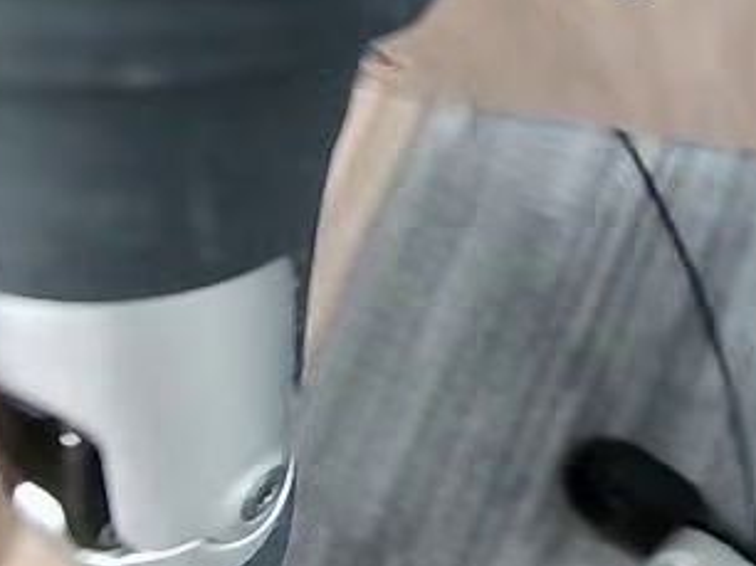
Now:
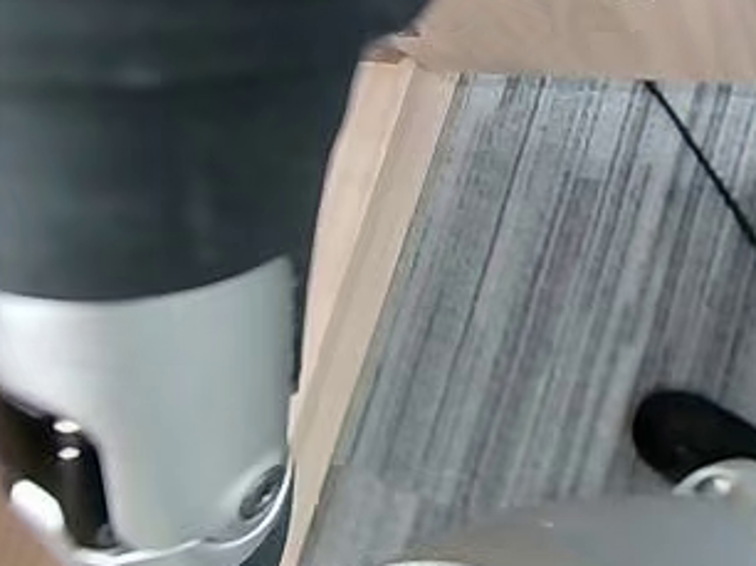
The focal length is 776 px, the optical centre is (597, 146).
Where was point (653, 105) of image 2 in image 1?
[621, 151]
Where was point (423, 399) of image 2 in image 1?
[355, 427]
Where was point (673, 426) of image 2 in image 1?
[611, 477]
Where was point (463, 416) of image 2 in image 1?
[395, 448]
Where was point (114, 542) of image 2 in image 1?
on the gripper
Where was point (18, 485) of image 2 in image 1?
on the gripper
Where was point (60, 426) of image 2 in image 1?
on the gripper
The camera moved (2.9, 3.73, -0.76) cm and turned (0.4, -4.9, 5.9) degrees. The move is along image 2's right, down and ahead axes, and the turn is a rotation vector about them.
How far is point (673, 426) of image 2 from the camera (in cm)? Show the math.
In image 1: (611, 477)
Lens distortion: small
Without the rotation = (611, 477) rotated by (-0.4, 4.9, -5.9) degrees = (712, 479)
Disparity in y = 479 - 426 = 53 px
Pixels from centre = 479 - 146 = 333 px
Depth = (focal length * move down - pixels from centre * move ahead) / disparity = (776 * 3.73 - 333 * (-0.76)) / 53 = (2894.48 - (-253.08)) / 53 = 3147.56 / 53 = 59.4 cm
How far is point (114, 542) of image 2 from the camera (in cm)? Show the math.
In image 1: it moves with the camera, so can't triangulate
Depth ~ 8.2 cm
